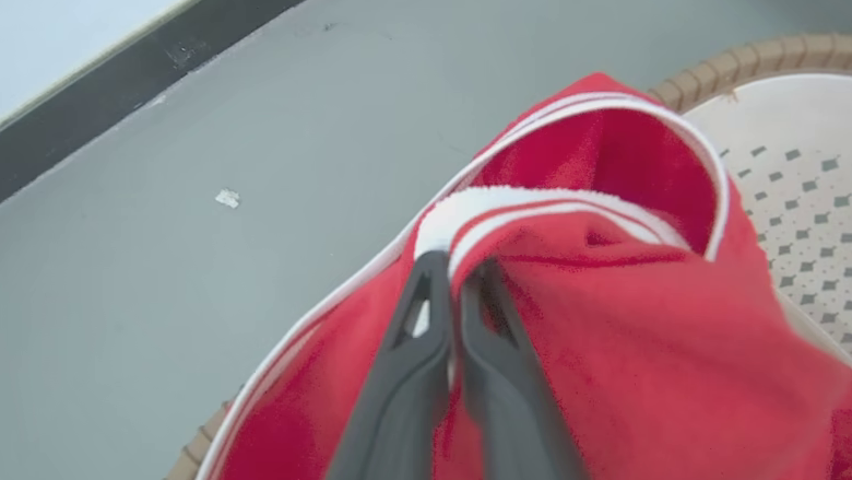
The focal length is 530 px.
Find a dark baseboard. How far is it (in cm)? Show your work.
Position in the image: (94, 97)
Edges: (144, 31), (178, 81)
Apparent size = sqrt((178 - 144)**2 + (81 - 31)**2) = 60 px
Physical size ~ 4.0 cm
Distance = focal length * physical size / apparent size = 530 * 4.0 / 60 = 35.3 cm
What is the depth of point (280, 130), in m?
0.36
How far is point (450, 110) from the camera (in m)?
0.35
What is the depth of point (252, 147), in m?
0.35
